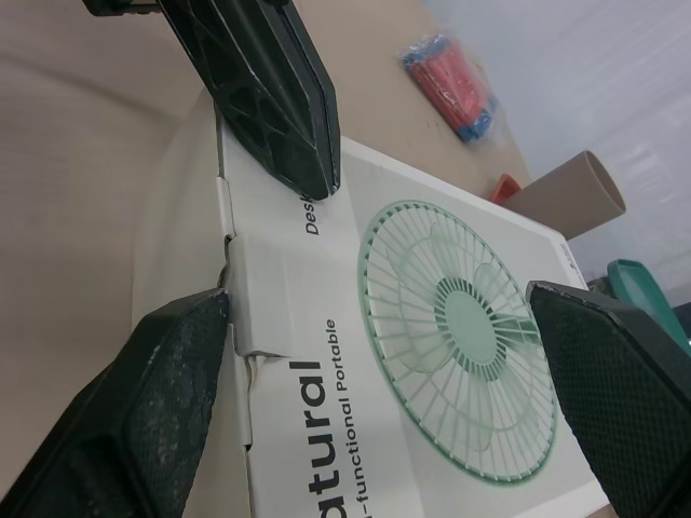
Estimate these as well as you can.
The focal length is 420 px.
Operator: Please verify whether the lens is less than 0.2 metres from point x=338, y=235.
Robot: yes
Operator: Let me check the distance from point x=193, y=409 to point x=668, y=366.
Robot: That's roughly 79 millimetres.
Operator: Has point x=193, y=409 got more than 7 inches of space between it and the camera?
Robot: no
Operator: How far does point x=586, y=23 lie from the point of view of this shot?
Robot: 701 millimetres from the camera.
